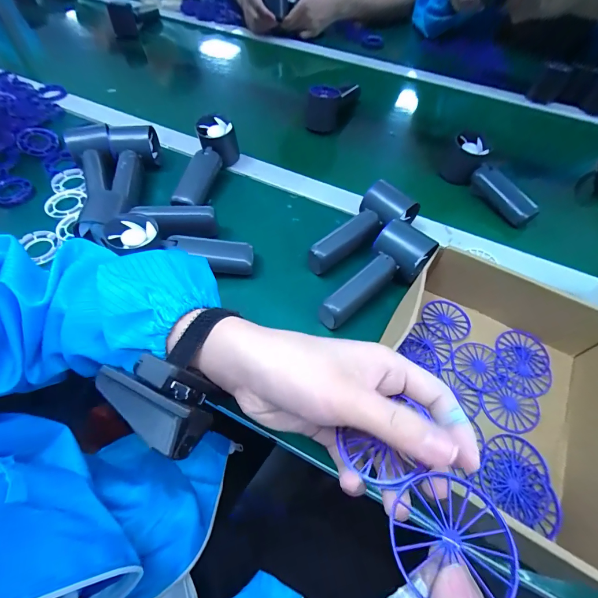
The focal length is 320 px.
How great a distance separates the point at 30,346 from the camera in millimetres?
247

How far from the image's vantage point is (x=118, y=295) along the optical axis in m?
0.217

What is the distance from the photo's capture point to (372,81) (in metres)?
0.808

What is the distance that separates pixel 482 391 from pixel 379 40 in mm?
858

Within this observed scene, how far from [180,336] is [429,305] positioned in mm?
272

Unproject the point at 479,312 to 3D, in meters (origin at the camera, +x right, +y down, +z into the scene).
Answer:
(0.199, 0.014, 0.359)

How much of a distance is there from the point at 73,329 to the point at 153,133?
0.363 metres

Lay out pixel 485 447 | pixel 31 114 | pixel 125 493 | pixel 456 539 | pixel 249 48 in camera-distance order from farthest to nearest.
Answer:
pixel 249 48 → pixel 31 114 → pixel 125 493 → pixel 485 447 → pixel 456 539

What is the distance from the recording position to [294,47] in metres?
0.792

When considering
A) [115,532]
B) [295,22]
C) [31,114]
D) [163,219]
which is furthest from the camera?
[295,22]

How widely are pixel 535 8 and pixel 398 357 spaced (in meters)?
0.769

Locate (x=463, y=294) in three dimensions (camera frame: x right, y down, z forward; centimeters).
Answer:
(18.0, -0.5, 35.5)

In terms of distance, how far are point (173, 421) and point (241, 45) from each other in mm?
1016

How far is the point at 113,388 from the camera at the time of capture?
0.190 meters

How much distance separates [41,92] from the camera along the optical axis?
573mm

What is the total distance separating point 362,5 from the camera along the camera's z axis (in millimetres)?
830

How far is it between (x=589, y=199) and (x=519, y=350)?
14.96 inches

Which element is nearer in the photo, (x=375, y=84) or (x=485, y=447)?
(x=485, y=447)

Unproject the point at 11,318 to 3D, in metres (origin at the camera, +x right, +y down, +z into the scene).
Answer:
(-0.202, 0.014, 0.229)

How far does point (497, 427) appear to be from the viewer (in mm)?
290

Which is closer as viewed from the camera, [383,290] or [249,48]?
[383,290]

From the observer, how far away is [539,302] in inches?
12.45

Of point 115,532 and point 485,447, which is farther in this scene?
point 485,447
